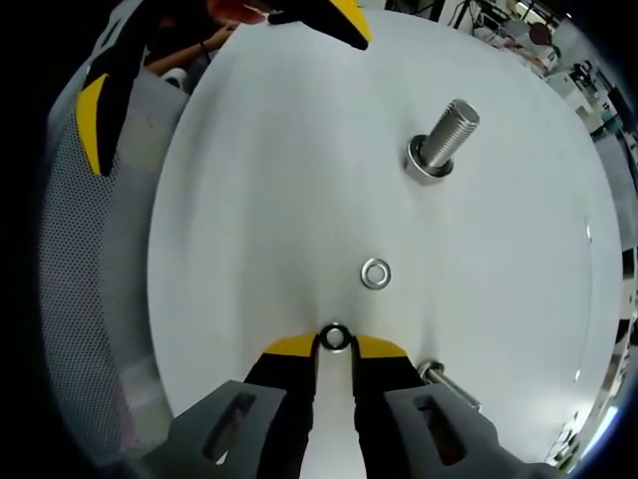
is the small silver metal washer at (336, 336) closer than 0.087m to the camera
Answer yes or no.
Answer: no
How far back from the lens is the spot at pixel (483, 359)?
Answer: 0.115m
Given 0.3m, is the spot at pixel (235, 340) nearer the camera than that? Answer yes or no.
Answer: yes
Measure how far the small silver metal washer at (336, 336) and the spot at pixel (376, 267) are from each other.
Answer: 0.050m
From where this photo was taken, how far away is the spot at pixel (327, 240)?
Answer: 0.133m
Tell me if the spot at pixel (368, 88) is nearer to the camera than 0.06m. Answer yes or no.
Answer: no
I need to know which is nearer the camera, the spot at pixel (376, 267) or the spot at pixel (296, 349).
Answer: the spot at pixel (296, 349)
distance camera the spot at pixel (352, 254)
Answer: 0.131m
